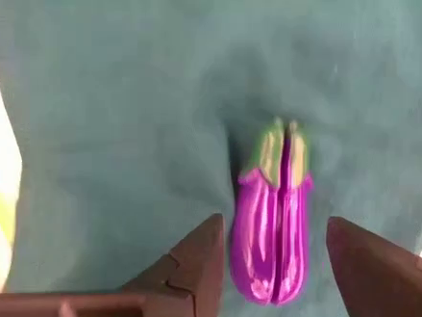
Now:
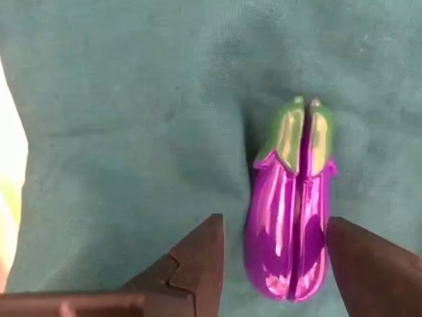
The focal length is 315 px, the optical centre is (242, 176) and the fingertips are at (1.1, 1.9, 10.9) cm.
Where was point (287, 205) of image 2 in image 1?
[270, 216]
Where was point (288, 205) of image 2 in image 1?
[271, 216]
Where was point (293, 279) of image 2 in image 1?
[276, 284]
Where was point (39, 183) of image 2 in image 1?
[34, 196]
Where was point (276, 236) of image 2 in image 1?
[260, 244]
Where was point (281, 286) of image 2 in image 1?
[264, 291]
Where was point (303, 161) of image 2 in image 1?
[283, 176]
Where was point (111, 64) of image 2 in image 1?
[105, 87]
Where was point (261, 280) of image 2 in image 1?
[247, 286]
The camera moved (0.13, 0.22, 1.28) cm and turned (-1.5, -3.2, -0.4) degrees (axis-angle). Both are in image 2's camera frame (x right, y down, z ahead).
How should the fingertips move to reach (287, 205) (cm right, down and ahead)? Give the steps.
Same point in image 1: (270, 216)
Lens distortion: small
Without the rotation = (270, 216) rotated by (1.5, 3.2, 0.4) degrees = (287, 208)
Shift in y = 208 - 205 = 3 px, too small to triangulate
Estimated depth: about 11.2 cm
Right of the camera = (x - centre x) * depth / focal length = (287 - 242) * 11.2 / 315 = 1.6 cm
Down from the camera = (y - centre y) * depth / focal length = (205 - 176) * 11.2 / 315 = 1.0 cm
Offset = (right, down, depth) - fingertips = (1.6, 1.0, 11.2) - (1.1, 1.9, 10.9) = (0.5, -0.9, 0.3) cm
Between the fingers? maybe
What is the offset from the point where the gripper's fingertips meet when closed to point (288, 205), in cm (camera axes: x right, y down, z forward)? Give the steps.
Same point in image 1: (271, 216)
Lens distortion: small
Without the rotation = (271, 216) rotated by (1.5, 3.2, 0.4) degrees = (288, 208)
Shift in y = 208 - 205 = 3 px, too small to triangulate
Estimated depth: about 11.2 cm
Right of the camera = (x - centre x) * depth / focal length = (288 - 242) * 11.2 / 315 = 1.6 cm
Down from the camera = (y - centre y) * depth / focal length = (205 - 176) * 11.2 / 315 = 1.0 cm
Offset = (right, down, depth) - fingertips = (1.6, 1.0, 11.2) - (1.1, 1.9, 10.9) = (0.5, -0.9, 0.3) cm
Between the fingers? maybe
